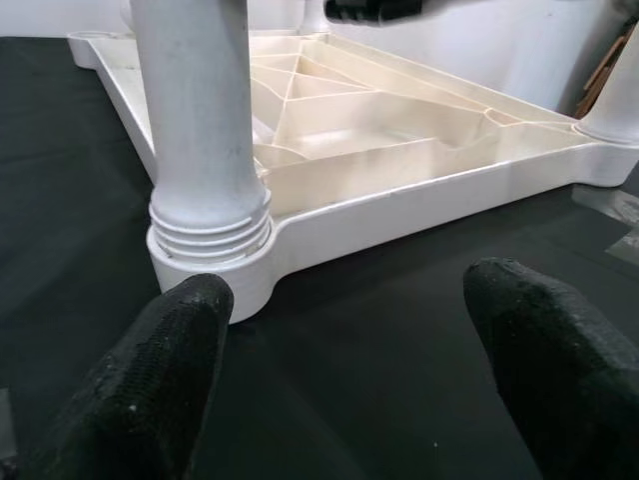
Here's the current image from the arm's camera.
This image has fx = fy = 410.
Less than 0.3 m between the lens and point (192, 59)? yes
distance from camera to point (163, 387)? 0.063 m
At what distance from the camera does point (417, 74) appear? 0.443 m
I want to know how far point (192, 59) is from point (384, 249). 0.157 m
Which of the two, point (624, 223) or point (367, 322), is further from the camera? point (624, 223)
